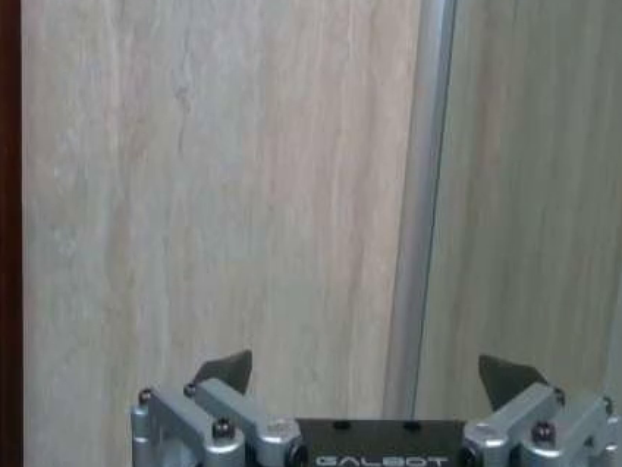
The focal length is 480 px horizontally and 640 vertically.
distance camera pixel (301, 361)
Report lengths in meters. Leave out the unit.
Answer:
0.672
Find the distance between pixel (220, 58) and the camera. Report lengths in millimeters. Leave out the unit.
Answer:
546
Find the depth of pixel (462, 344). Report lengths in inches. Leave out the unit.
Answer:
26.5
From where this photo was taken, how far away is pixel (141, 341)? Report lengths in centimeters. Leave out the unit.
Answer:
55.1
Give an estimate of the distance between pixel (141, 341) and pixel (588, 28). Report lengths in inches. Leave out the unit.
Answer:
22.7
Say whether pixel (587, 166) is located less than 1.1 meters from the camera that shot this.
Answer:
Yes
